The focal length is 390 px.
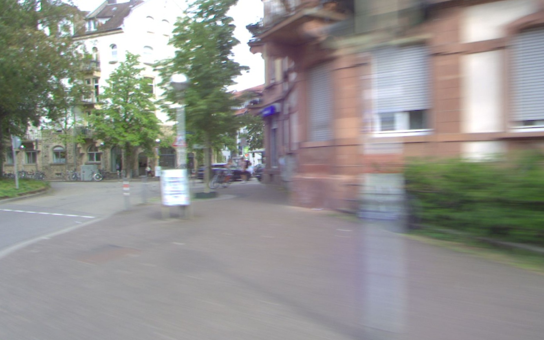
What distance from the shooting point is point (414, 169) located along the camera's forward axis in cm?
665

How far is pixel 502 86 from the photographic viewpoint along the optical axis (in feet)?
24.7

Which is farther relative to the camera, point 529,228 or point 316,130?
point 316,130

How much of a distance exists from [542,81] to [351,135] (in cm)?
414

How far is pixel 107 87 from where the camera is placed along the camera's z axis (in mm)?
38940

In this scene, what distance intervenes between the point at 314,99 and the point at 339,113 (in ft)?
4.87

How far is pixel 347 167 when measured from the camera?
30.5 feet

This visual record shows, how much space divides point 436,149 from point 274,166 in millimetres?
15017

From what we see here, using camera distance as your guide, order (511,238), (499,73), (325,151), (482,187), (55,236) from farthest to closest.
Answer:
(325,151)
(55,236)
(499,73)
(482,187)
(511,238)

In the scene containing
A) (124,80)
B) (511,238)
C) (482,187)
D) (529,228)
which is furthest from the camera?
(124,80)

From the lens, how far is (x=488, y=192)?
5.31m

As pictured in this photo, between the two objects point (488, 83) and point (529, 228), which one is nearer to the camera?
point (529, 228)

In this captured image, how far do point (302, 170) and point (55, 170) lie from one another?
150 ft

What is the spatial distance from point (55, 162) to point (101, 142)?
712 cm

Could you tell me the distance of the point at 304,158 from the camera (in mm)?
10741

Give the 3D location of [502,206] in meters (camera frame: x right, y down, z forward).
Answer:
(3.33, 0.51, 5.23)

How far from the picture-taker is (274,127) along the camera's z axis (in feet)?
74.1

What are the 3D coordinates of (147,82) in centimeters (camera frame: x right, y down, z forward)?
(-1167, -801, 3818)

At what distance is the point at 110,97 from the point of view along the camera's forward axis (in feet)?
149

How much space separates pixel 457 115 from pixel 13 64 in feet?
60.1

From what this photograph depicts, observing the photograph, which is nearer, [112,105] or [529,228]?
[529,228]

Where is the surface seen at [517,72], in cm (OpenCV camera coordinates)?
(512, -195, 752)

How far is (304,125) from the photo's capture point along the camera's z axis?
10.8 m
